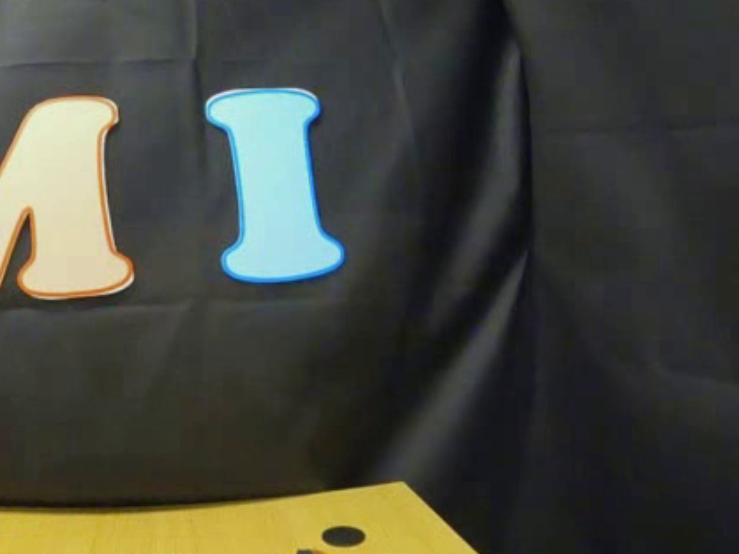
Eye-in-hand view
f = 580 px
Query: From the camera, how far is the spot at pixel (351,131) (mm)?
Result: 819mm, roughly.
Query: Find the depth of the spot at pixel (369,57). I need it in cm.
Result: I'd estimate 84.2cm.
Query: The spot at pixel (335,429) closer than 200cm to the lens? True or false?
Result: True
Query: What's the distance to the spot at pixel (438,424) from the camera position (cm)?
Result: That's 87.9cm.
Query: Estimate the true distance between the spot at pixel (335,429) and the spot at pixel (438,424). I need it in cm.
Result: Straight line: 17.6cm.
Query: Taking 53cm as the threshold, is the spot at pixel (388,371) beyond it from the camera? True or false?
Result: True
